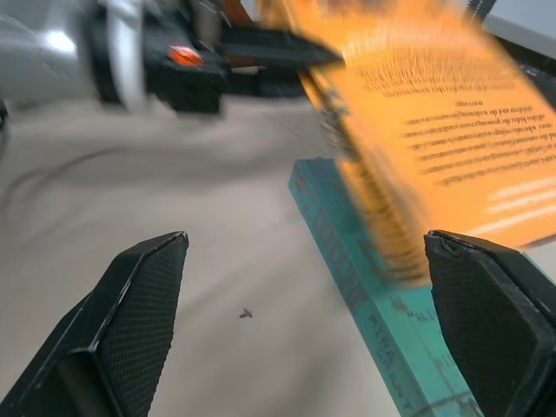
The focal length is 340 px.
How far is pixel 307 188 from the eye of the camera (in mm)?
305

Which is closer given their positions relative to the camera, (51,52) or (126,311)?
(126,311)

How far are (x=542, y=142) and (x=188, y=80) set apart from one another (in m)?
0.19

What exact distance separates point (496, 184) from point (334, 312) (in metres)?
0.13

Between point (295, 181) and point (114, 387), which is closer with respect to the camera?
point (114, 387)

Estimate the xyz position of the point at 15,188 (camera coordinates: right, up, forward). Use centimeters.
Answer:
(-20.4, 1.6, 26.9)

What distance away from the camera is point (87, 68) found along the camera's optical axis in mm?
166

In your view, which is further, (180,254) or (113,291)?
(180,254)

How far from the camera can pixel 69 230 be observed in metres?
0.25

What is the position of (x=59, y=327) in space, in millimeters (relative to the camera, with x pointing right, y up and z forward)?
(-39, -22, 61)

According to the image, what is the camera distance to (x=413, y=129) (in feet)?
0.58

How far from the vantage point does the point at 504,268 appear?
0.228 ft

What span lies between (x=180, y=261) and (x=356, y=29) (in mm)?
184

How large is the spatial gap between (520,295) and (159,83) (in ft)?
0.56

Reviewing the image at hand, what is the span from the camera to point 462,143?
0.584ft

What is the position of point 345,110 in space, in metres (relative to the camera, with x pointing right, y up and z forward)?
(0.038, 0.051, 0.180)

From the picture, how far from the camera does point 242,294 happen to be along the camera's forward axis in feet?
0.79

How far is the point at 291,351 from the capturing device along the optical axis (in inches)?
8.56

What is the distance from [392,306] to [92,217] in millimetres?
228

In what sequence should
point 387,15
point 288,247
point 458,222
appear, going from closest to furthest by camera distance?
point 458,222 → point 387,15 → point 288,247

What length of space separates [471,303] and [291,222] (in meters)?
0.23

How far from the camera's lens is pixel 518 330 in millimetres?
61

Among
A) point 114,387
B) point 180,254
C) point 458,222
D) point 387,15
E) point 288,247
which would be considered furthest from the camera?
point 288,247
